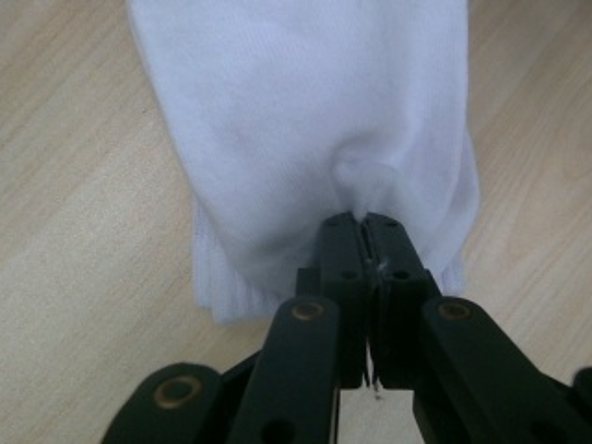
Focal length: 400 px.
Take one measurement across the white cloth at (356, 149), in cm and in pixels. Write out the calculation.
Physical span ≈ 8.7 cm
Opposite edges: (181, 160), (471, 143)
Span in the image = √((471 - 181)² + (160 - 143)²) = 290 px
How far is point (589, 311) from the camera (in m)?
0.149
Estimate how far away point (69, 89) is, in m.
0.109
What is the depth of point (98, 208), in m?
0.111
